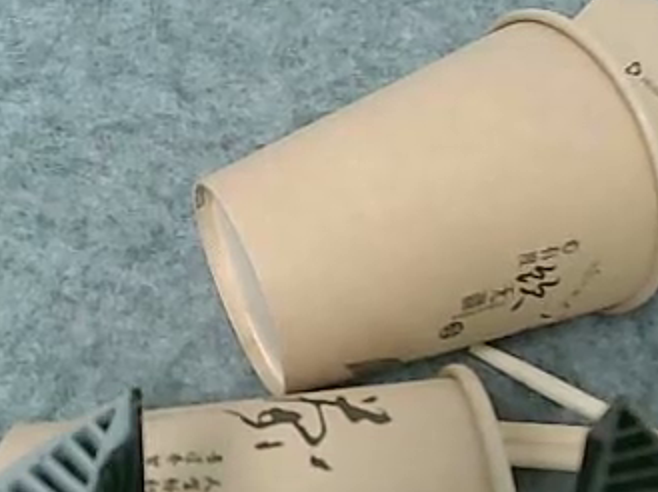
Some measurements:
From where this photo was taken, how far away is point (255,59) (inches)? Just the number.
10.3
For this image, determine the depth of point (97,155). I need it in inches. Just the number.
9.2
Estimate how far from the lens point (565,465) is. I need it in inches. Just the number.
8.3
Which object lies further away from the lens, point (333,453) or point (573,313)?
point (573,313)
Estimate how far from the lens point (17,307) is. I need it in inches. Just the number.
8.2
